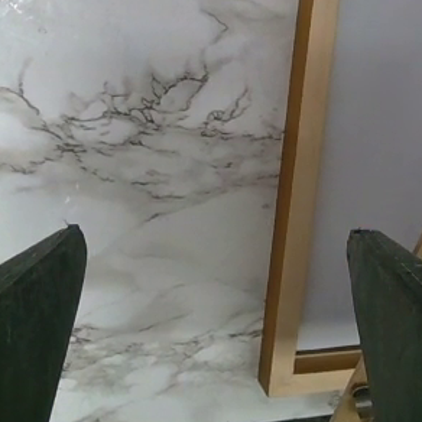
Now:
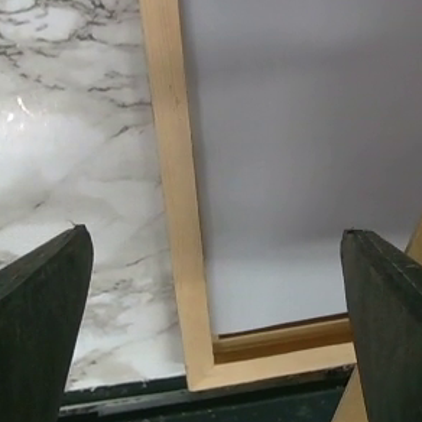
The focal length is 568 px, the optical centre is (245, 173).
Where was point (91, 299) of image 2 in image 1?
[105, 360]
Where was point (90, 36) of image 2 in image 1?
[139, 142]
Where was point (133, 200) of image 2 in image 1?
[153, 274]
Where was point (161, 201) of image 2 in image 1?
[175, 276]
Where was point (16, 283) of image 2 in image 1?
on the gripper
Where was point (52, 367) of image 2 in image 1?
on the gripper
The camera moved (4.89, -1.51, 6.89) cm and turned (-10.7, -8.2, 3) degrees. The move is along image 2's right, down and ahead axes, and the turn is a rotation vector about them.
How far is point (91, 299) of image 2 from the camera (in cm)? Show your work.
In image 1: (105, 360)
Lens distortion: small
With the camera's turn undone = (105, 360) rotated by (10.7, 8.2, -3) degrees = (200, 250)
Disparity in x = 200 - 91 = 109 px
Pixels from centre = 200 - 245 = -45 px
Depth = (focal length * move right - pixels from centre * move ahead) / disparity = (568 * 4.89 - (-45) * 6.89) / 109 = (2777.52 - (-310.05)) / 109 = 3087.57 / 109 = 28.3 cm
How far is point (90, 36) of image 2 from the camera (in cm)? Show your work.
In image 1: (139, 142)
Lens distortion: small
With the camera's turn undone = (139, 142) rotated by (10.7, 8.2, -3) degrees = (216, 38)
Disparity in x = 216 - 90 = 126 px
Pixels from centre = 216 - 245 = -29 px
Depth = (focal length * move right - pixels from centre * move ahead) / disparity = (568 * 4.89 - (-29) * 6.89) / 126 = (2777.52 - (-199.81)) / 126 = 2977.33 / 126 = 23.6 cm
